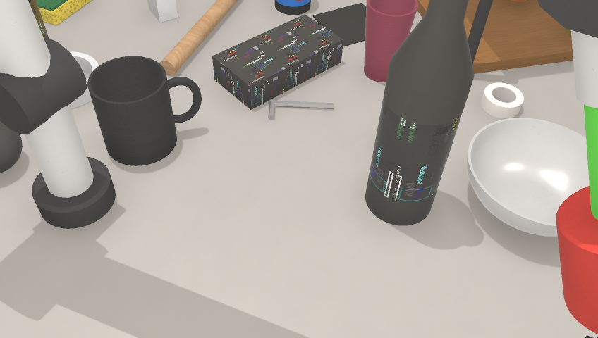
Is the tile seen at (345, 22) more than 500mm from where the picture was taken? Yep.
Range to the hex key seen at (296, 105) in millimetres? 748
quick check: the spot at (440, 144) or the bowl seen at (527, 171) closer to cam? spot at (440, 144)
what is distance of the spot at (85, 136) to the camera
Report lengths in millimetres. 701
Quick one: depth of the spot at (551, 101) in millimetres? 780
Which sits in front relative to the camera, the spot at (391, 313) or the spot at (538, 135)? spot at (391, 313)
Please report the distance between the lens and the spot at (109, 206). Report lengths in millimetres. 618
